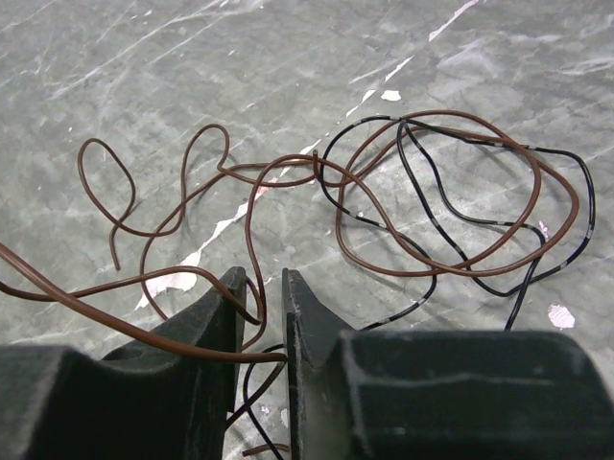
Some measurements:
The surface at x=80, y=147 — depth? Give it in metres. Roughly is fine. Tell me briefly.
Measured from the camera, the surface at x=80, y=147 is 0.25 metres away.
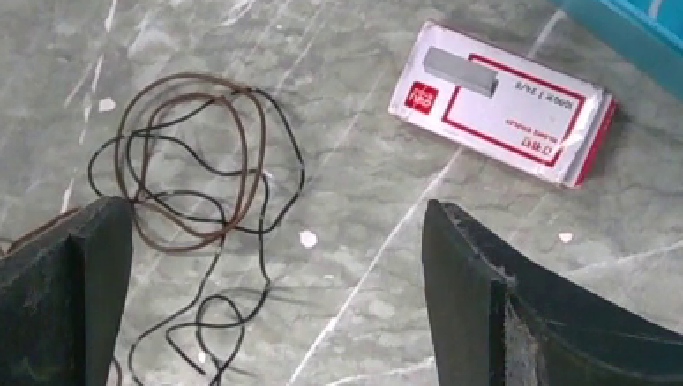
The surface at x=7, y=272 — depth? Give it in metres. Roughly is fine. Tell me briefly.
Measured from the camera, the surface at x=7, y=272 is 0.10 metres away.
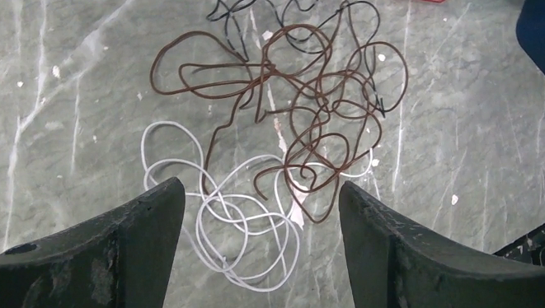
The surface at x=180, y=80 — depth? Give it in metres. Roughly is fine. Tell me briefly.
Measured from the camera, the surface at x=180, y=80 is 0.24 metres away.
